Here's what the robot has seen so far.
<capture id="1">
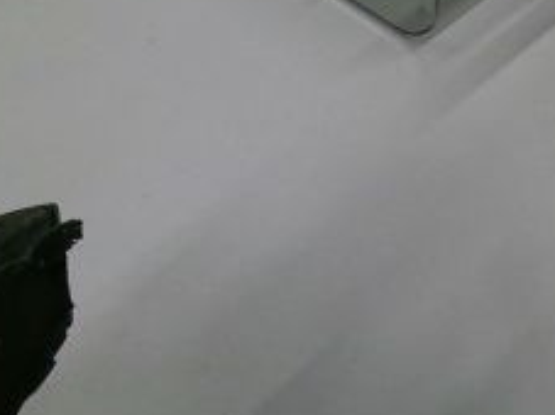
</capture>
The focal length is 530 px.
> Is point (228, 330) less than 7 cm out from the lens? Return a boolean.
False
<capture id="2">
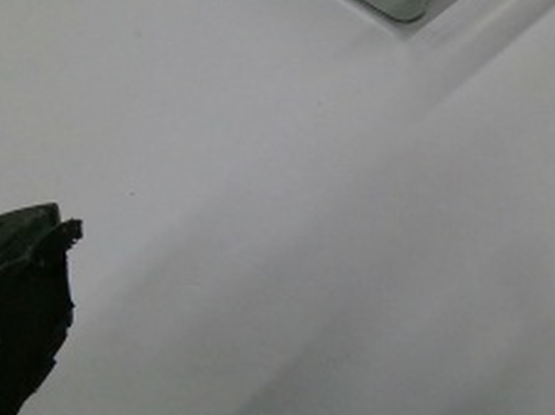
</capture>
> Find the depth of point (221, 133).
16.9 cm.
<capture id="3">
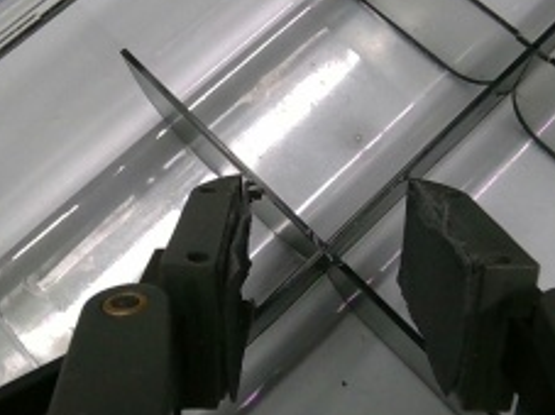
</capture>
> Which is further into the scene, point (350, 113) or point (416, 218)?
Point (350, 113).
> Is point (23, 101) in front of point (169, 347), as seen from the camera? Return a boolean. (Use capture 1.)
False
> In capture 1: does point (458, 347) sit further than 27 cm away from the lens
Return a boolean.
False
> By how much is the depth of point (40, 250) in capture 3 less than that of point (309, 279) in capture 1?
2.1 cm.
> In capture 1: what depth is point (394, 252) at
14.4 cm.
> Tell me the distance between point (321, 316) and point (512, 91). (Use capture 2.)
8.8 cm.
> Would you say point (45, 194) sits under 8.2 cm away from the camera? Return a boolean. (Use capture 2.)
False
